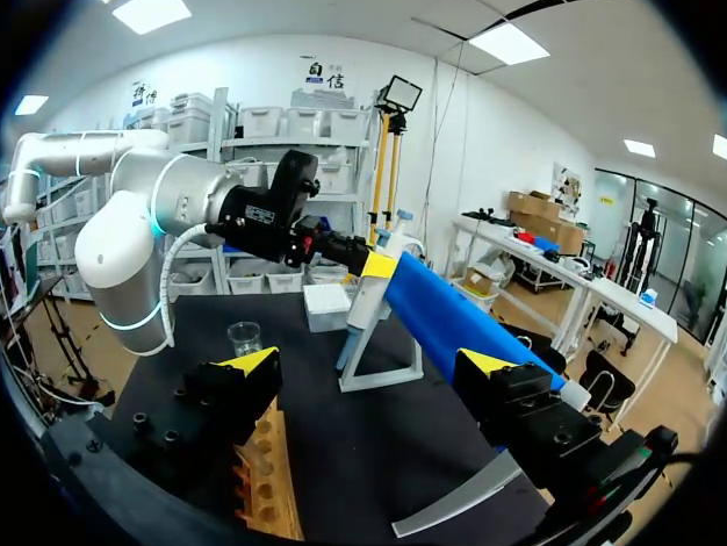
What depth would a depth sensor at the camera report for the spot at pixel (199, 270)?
5.9 feet
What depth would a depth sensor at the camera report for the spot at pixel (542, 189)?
9.7 feet
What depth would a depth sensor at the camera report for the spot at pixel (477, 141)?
7.9 feet
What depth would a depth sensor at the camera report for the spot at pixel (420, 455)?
1.0 feet
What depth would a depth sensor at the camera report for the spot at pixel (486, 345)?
0.5 feet
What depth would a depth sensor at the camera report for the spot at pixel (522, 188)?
9.3 feet
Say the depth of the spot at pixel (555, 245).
5.0 feet
